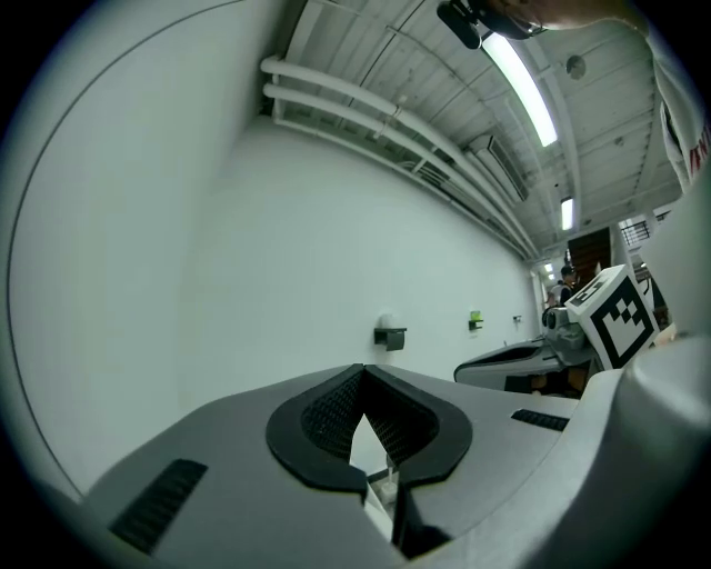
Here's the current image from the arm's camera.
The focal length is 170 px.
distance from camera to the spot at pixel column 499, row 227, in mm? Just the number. 2321
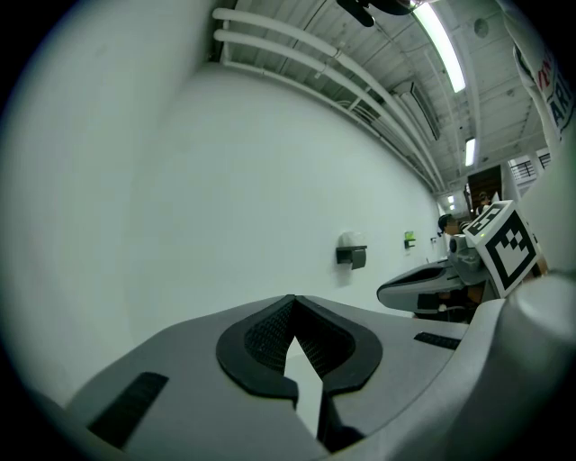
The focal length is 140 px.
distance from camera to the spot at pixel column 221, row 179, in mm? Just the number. 554
